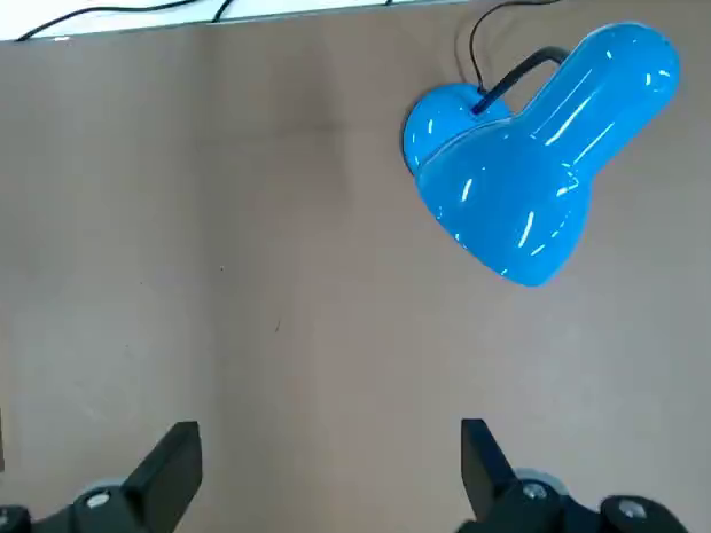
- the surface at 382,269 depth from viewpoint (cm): 55.8
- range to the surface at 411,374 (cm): 56.3
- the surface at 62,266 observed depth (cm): 55.9
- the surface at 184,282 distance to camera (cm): 55.9
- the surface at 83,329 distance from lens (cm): 56.2
